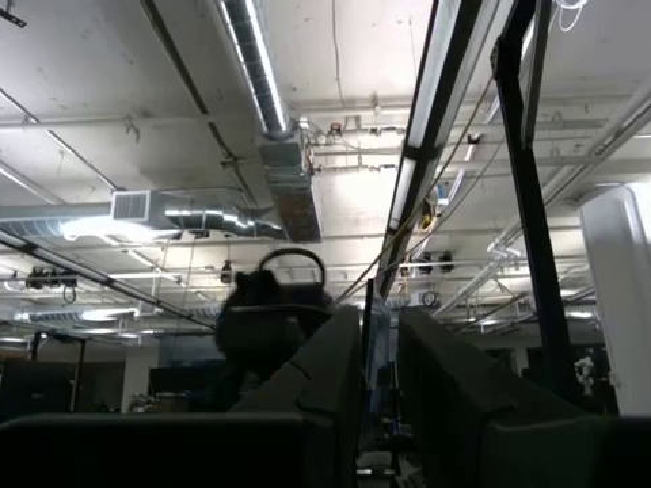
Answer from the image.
please estimate depth for the spot at (571,69)
Roughly is fine.
257cm

By how much does the camera's distance to the spot at (560,233) exceed its distance to the spot at (212,195)? Roughly is fine.
62cm

In terms of distance to the camera, which is greater: the spot at (571,88) or the spot at (501,217)?
the spot at (501,217)

What is the depth value of the spot at (175,368)? Roughly is fine.
494cm

Depth reading at the spot at (581,269)? Roughly is fine.
499cm

How far apart are the spot at (175,368) and the spot at (571,69) in real space, point to point? Roughly is fine.
463cm

Please estimate how far the spot at (571,88) lies from the spot at (212,195). Roughly is fine.
281cm

